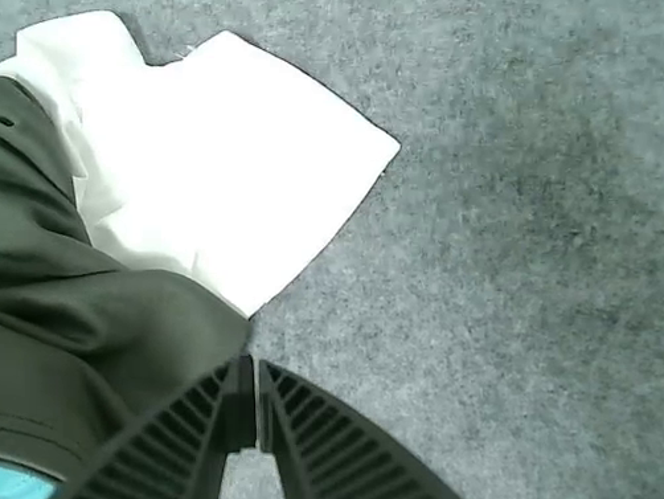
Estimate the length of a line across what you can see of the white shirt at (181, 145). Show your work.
True span ≈ 17.1 cm
Edge pixels: (23, 31), (323, 248)
Span in the image = sqrt((323 - 23)^2 + (248 - 31)^2) = 370 px
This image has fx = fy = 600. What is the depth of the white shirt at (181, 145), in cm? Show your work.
Depth = focal length * true span / span in the image = 600 * 17.1 / 370 = 27.7 cm
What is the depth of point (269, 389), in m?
0.120
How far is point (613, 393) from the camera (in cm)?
26.7
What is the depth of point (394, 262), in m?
0.270
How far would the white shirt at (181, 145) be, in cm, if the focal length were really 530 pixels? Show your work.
Depth = focal length * true span / span in the image = 530 * 17.1 / 370 = 24.5 cm
